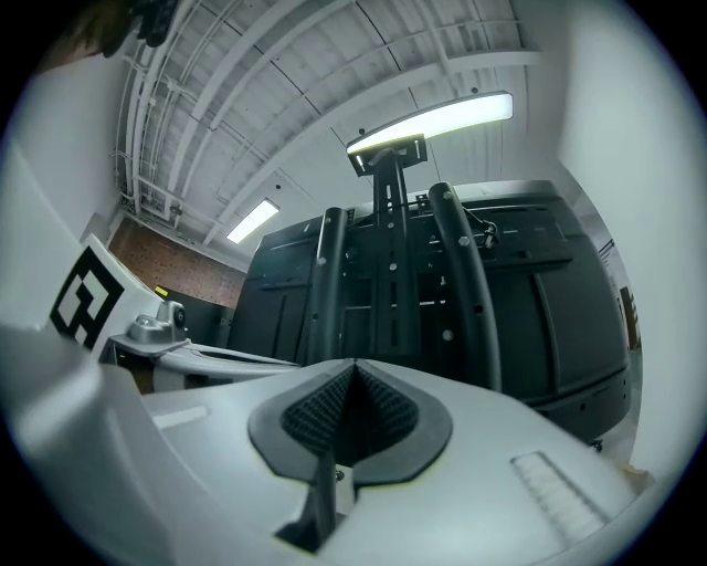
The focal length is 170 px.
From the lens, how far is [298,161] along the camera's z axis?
4.747 ft

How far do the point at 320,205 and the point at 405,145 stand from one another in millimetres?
1754

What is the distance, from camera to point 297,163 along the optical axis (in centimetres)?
146.2

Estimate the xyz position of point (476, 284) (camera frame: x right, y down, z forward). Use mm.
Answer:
(142, 6, 173)

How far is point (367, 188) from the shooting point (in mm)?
1745

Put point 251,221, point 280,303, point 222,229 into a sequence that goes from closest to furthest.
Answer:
1. point 280,303
2. point 251,221
3. point 222,229

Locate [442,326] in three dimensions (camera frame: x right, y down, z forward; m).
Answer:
(0.136, 0.076, 0.243)

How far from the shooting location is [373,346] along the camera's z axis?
232 millimetres

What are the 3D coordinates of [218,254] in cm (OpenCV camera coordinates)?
(-276.3, -48.8, 272.0)

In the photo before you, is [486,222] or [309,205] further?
[309,205]

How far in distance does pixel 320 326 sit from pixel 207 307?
67.1 centimetres

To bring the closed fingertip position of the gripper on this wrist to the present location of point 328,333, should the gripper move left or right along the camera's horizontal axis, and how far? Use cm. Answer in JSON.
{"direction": "left", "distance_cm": 3.3}

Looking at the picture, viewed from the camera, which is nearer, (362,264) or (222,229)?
(362,264)

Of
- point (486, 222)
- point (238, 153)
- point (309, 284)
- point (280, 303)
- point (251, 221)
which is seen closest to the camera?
point (486, 222)

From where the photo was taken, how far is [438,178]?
1548 millimetres

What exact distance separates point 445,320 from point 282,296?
41.2 cm

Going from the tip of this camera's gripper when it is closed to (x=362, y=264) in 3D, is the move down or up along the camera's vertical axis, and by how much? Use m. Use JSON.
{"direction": "up", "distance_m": 0.079}

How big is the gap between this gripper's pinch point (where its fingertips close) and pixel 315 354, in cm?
12.9

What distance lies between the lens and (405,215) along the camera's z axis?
11.74 inches

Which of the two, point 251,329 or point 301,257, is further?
point 251,329

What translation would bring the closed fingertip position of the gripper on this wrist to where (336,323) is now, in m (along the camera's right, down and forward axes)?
(-0.023, 0.012, 0.131)

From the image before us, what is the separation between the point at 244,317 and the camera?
1.604ft

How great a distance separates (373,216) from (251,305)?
1.569ft

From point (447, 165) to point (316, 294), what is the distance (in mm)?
1934

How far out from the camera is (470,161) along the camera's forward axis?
1.296m

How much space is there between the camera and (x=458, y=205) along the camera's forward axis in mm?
219

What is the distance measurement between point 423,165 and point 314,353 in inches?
75.38
